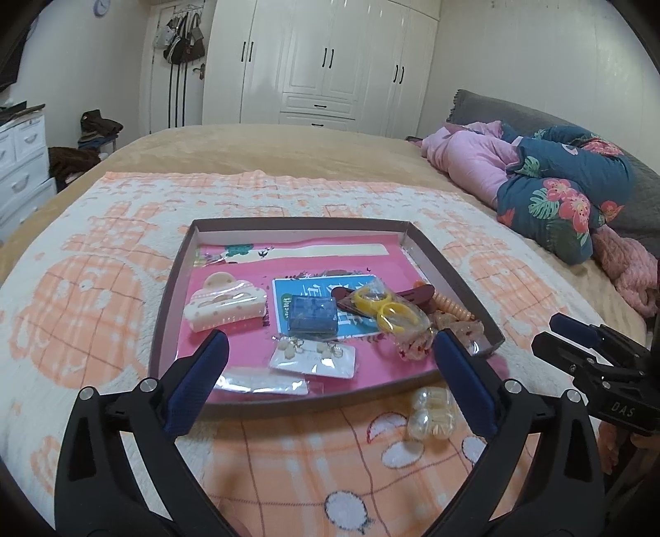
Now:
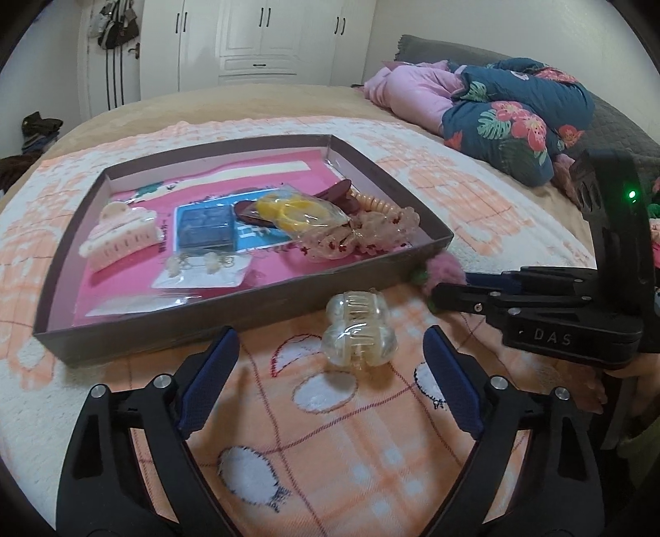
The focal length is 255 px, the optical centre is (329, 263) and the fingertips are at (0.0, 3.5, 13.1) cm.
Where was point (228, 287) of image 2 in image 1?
[342, 378]
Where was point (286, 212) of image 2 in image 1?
[385, 315]
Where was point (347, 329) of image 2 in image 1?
[428, 415]
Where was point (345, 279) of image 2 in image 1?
[429, 378]
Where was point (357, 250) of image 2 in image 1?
[436, 352]
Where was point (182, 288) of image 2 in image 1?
[300, 372]
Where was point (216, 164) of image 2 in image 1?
[305, 237]
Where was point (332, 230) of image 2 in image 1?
[420, 335]
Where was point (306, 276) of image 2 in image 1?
[405, 378]
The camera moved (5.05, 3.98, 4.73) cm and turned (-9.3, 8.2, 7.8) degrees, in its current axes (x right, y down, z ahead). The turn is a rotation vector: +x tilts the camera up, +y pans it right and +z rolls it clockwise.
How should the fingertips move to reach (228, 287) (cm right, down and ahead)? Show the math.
In image 1: (342, 378)
Lens distortion: too large to triangulate
Depth by eye ≈ 13.8 cm
Right of the camera ≈ -5.8 cm
Down from the camera ≈ 1.4 cm
From the fingertips = (right, down, depth) - fingertips = (-5.8, 1.4, 13.8) - (0.0, 3.5, 13.1) = (-5.8, -2.1, 0.7) cm
If I closed now, would that point be between the fingertips? no
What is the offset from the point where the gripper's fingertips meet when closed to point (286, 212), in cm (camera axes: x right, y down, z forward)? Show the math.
In image 1: (385, 315)
Lens distortion: small
With the camera's turn undone = (385, 315) rotated by (9.3, -8.2, -7.8) degrees = (351, 267)
Parallax in x = 351 - 286 = 65 px
Pixels from centre = 351 - 329 = 22 px
Depth = (focal length × move right - pixels from centre × move ahead) / parallax = (255 × 5.05 - 22 × 4.73) / 65 = (1287.75 - 104.06) / 65 = 1183.69 / 65 = 18.2 cm
Right of the camera = (x - centre x) × depth / focal length = (286 - 329) × 18.2 / 255 = -3.1 cm
Down from the camera = (y - centre y) × depth / focal length = (212 - 263) × 18.2 / 255 = -3.6 cm
From the fingertips = (right, down, depth) - fingertips = (-3.1, -3.6, 18.2) - (0.0, 3.5, 13.1) = (-3.1, -7.1, 5.1) cm
If I closed now, would that point be between the fingertips? no
